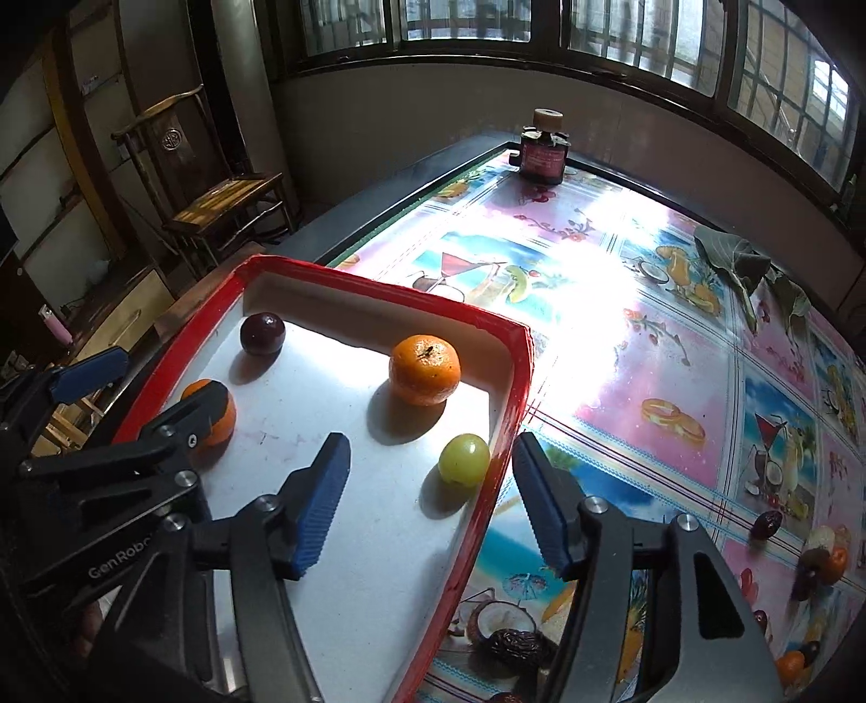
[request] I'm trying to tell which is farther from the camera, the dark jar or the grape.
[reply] dark jar
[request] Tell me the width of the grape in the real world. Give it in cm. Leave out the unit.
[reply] 2.3
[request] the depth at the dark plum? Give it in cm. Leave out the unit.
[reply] 18.4
